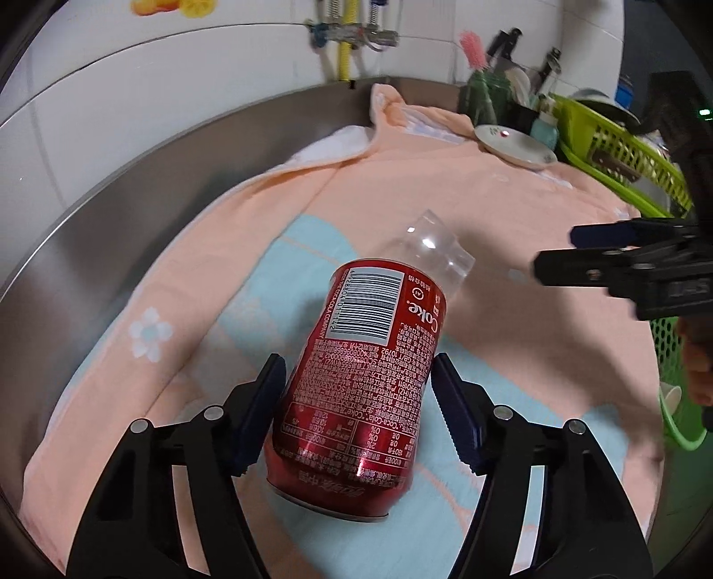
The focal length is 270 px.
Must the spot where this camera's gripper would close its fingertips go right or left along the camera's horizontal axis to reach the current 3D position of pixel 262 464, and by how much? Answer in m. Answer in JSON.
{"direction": "left", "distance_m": 0.056}

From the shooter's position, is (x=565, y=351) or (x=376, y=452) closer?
(x=376, y=452)

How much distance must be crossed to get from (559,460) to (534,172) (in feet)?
1.72

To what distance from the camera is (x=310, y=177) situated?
30.0 cm

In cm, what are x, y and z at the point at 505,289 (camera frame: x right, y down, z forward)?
(12.8, 0.1, 21.8)

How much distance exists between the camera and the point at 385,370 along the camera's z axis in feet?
0.30

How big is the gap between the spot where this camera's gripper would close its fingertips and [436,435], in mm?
71

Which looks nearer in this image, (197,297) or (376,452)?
(376,452)

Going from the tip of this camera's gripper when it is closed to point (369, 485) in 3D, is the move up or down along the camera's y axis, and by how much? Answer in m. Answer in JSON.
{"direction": "down", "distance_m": 0.028}

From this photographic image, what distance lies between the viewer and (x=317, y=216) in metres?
0.28

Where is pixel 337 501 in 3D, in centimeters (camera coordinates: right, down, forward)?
(-0.7, 6.8, 6.8)

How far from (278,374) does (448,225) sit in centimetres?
23.8

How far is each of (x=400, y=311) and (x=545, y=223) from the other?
306 mm

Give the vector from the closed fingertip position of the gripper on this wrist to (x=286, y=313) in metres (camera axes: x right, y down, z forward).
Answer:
(-0.054, -0.016, 0.070)

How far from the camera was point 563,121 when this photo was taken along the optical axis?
0.39 metres

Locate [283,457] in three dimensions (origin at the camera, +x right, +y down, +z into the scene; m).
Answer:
(-0.025, 0.057, 0.077)

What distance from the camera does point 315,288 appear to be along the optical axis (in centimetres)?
21.7

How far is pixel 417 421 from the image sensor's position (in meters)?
0.09

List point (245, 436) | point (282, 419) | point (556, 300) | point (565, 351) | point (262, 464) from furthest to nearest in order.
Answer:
point (556, 300) > point (565, 351) > point (262, 464) > point (282, 419) > point (245, 436)

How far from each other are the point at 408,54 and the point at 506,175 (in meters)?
0.37

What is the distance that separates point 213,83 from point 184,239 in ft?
0.55

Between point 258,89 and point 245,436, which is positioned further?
point 258,89

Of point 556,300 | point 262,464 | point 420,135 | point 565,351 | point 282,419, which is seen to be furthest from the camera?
point 420,135

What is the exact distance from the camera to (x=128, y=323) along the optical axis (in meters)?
0.16

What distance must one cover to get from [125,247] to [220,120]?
15.2cm

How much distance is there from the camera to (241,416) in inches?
2.78

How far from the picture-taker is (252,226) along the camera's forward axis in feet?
0.80
